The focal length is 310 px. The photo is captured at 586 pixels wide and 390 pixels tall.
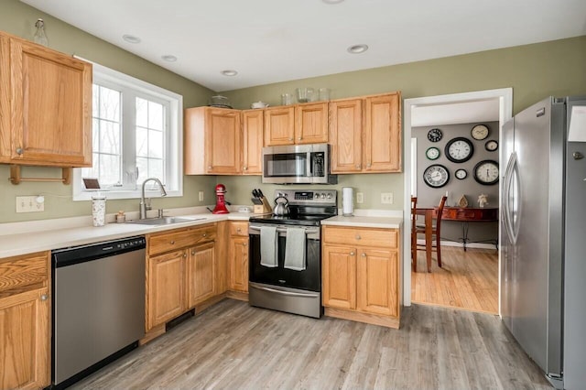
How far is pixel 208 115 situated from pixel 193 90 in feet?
1.72

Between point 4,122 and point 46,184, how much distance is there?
0.61 m

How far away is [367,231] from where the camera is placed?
2822mm

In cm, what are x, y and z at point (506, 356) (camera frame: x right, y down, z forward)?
(158, 119, 231)

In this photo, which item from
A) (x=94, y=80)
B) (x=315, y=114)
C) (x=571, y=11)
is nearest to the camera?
(x=571, y=11)

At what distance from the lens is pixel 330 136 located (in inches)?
129

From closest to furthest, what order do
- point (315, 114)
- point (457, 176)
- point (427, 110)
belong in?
point (315, 114)
point (427, 110)
point (457, 176)

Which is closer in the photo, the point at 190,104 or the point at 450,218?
the point at 190,104

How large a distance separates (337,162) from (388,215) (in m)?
0.79

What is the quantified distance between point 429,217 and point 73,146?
4271 mm

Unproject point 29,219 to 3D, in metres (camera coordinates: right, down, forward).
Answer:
(-1.87, 0.17, 2.23)

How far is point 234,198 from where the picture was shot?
162 inches

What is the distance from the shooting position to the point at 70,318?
1.89 meters

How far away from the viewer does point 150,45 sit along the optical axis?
2838 mm

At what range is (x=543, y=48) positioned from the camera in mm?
2803

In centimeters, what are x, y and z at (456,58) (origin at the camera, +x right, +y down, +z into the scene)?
(161, -134, 308)

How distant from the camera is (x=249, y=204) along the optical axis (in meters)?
4.03

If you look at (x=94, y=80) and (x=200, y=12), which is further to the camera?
(x=94, y=80)

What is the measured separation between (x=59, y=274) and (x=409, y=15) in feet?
9.59

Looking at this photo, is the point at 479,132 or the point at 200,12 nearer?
the point at 200,12

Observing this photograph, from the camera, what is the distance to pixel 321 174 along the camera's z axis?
3.28 metres

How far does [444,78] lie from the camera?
10.3 ft

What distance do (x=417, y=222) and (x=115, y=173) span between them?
5.55 metres
